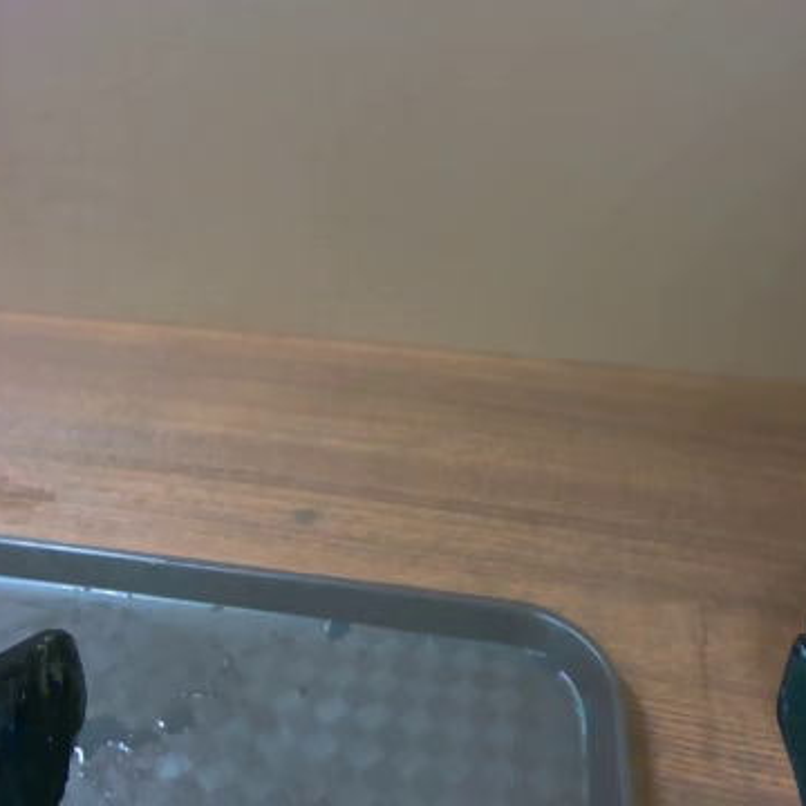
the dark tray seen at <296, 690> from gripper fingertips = 23.5 centimetres
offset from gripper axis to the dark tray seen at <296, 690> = left by 5.8 centimetres, then down by 16.7 centimetres
